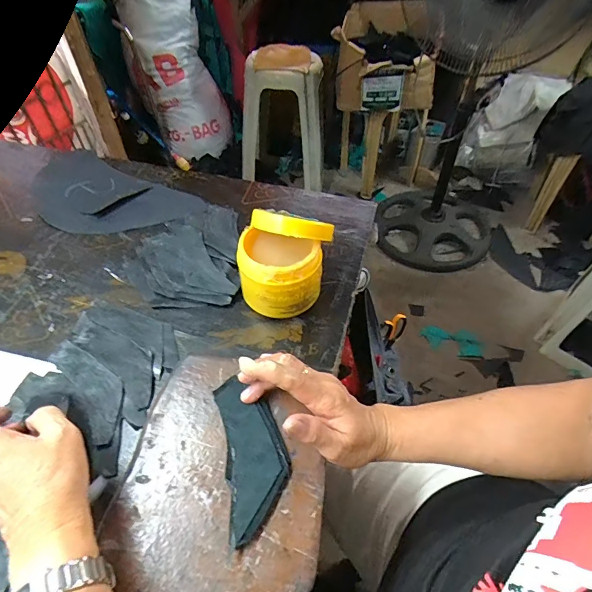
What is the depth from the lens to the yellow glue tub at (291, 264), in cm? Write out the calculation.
Edges: (293, 215), (269, 318)
Real size across the line of sight ≈ 12.0 cm
Size in the image = √((293 - 269)² + (318 - 215)²) = 106 px
Focal length ≈ 400 px
Distance = focal length · real size / size in the image = 400 · 12.0 / 106 = 45.3 cm
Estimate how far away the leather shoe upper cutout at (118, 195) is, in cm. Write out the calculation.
Edges: (56, 155), (199, 215)
Real size across the line of sight ≈ 24.6 cm
Size in the image = √((199 - 56)² + (215 - 155)²) = 155 px
Distance = focal length · real size / size in the image = 400 · 24.6 / 155 = 63.5 cm
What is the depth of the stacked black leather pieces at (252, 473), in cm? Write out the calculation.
Edges: (234, 376), (252, 541)
Real size across the line of sight ≈ 14.7 cm
Size in the image = √((252 - 234)² + (541 - 376)²) = 166 px
Distance = focal length · real size / size in the image = 400 · 14.7 / 166 = 35.4 cm
